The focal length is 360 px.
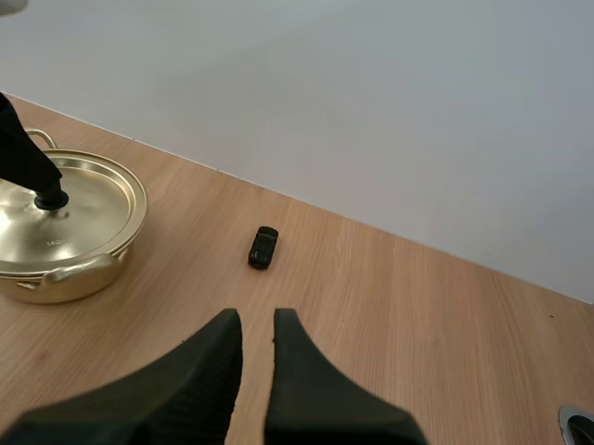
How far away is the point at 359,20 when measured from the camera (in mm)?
373

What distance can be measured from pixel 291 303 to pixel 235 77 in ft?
0.937

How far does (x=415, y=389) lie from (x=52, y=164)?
407 millimetres

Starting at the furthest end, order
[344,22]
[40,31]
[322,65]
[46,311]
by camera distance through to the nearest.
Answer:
[40,31]
[322,65]
[344,22]
[46,311]

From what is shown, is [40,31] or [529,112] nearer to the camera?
[529,112]

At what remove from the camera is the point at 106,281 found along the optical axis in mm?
356

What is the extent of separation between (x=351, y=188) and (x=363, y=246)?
3.29 inches

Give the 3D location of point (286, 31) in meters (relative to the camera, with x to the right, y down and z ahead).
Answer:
(-0.014, -0.217, 0.397)

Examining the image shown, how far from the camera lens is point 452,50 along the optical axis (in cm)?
37.0

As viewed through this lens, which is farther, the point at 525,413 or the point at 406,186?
the point at 406,186

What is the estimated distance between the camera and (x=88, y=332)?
1.096 feet

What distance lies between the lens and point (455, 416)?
0.364m

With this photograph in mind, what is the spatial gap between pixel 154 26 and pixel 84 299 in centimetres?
32.5

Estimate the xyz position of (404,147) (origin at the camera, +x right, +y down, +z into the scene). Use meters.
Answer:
(0.132, -0.099, 0.453)

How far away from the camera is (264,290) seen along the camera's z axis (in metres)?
0.417

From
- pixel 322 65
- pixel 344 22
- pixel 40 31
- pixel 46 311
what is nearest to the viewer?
pixel 46 311

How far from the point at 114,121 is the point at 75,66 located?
84mm

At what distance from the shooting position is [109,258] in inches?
11.84

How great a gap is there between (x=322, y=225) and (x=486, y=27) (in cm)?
30.0

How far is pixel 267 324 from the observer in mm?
388

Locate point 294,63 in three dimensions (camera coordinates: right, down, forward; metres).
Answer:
(-0.005, -0.190, 0.418)

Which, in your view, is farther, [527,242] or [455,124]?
[527,242]

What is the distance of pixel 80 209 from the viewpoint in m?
0.340
